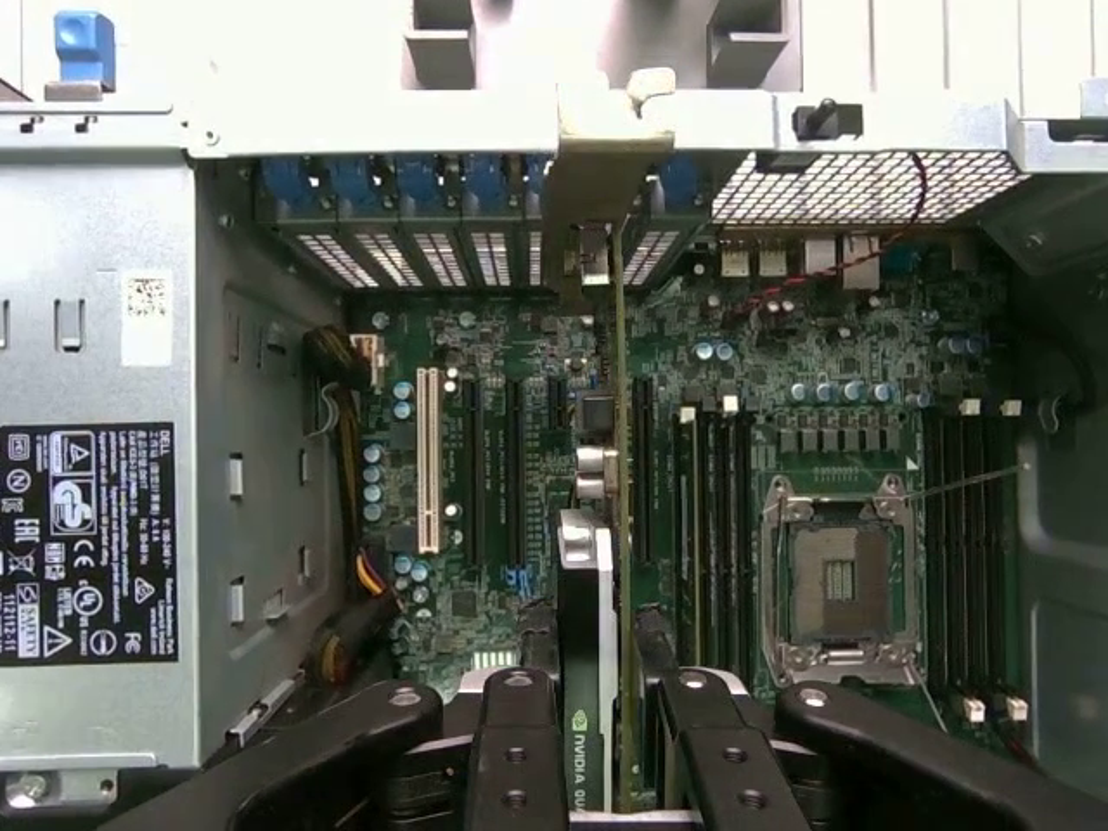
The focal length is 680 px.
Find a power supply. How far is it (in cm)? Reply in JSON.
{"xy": [104, 521], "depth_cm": 17.9}
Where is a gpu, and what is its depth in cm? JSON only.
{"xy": [587, 643], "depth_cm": 13.1}
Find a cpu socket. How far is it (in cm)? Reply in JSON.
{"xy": [840, 580], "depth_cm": 32.8}
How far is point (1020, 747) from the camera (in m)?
0.32
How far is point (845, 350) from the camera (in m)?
0.33
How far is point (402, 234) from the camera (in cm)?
23.6
